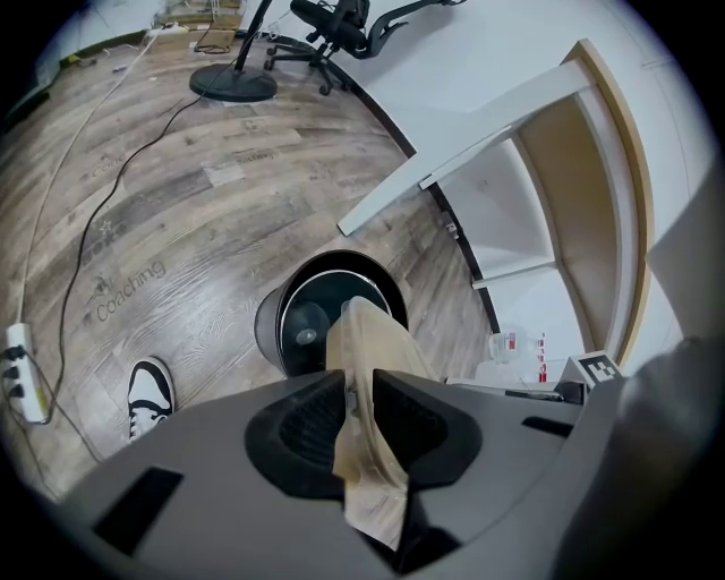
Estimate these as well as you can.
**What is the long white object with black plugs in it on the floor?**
A power strip

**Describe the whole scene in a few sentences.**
A gripper holds a limp, beige, translucent item above a round dark container standing on a wood-look floor. Cables and a white power strip lie on the left, with a shoe nearby. An office chair base and a stand with a round black foot are at the top, and white furniture with a wooden edge is on the right.

**Please determine how far apart pixel x=445, y=182 and the bin seen at x=322, y=313 are. A rough figure will do.**
57in

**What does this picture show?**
A gripper with black fingers holds a beige, flimsy item over a dark round bin in a room with a wood-look floor.

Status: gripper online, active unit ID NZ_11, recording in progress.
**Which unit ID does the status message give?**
NZ_11

**Is pixel x=348, y=185 in excess of 15in from the lens? Reply YES or NO.**
YES

